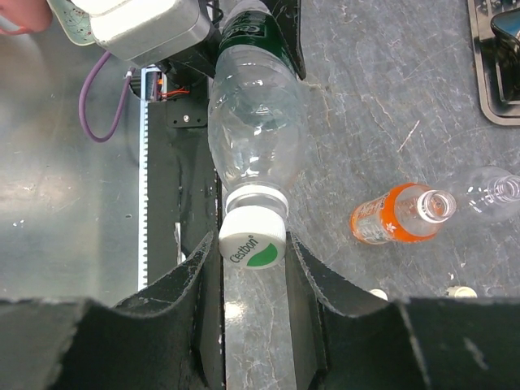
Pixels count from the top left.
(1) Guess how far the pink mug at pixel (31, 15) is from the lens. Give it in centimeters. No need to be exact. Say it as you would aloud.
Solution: Fifty-three centimetres.
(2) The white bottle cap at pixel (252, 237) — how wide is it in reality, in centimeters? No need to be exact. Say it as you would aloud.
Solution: Three centimetres.
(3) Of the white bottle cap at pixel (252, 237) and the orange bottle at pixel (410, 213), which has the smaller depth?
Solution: The white bottle cap.
